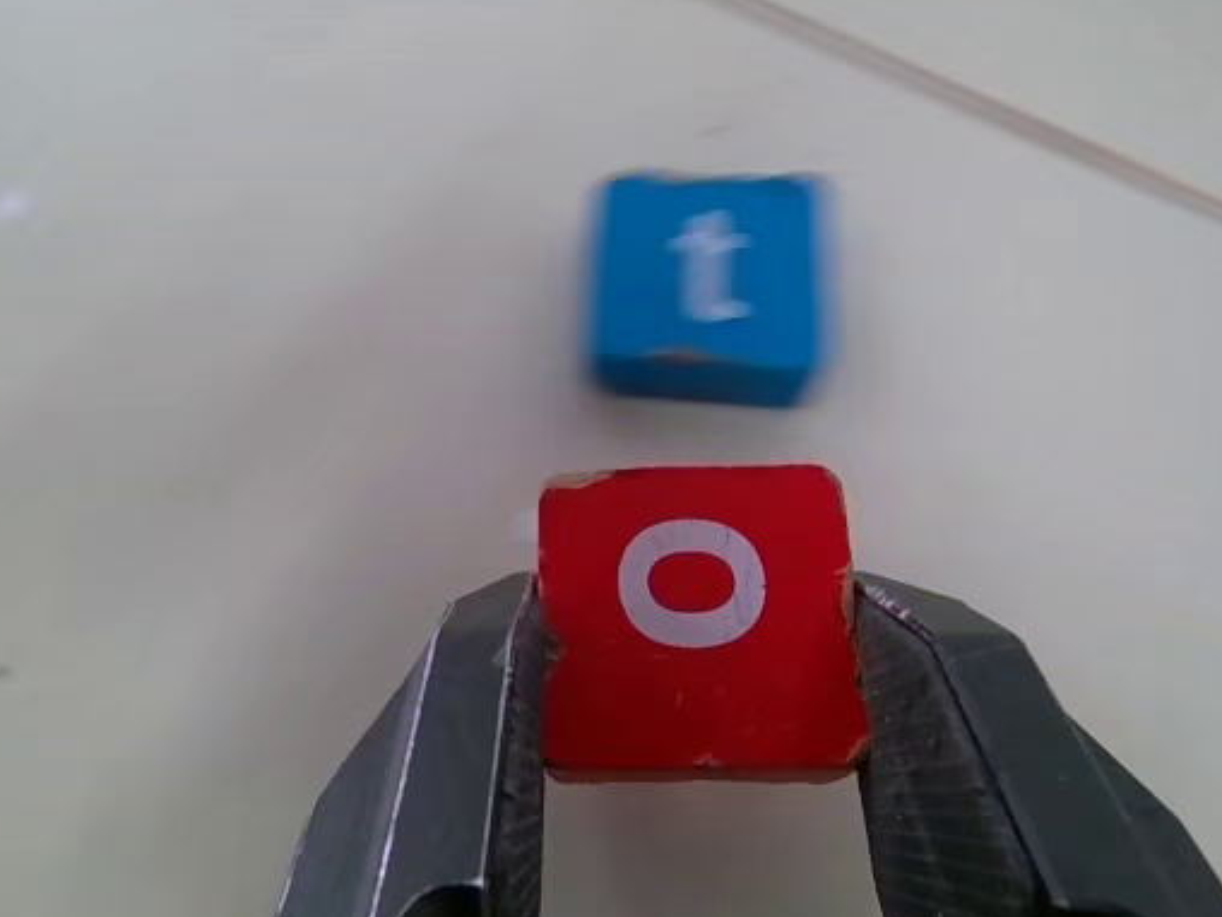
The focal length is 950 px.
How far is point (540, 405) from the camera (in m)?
0.130
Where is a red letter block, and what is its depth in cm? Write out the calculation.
Position in the image: (691, 581)
Edges: (698, 469), (707, 777)
Size in the image = sqrt((707 - 698)**2 + (777 - 469)**2) = 308 px
Physical size ~ 3.3 cm
Distance from the camera = focal length * physical size / size in the image = 950 * 3.3 / 308 = 10.2 cm
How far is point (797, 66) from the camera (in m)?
0.158
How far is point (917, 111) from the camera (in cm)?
15.4
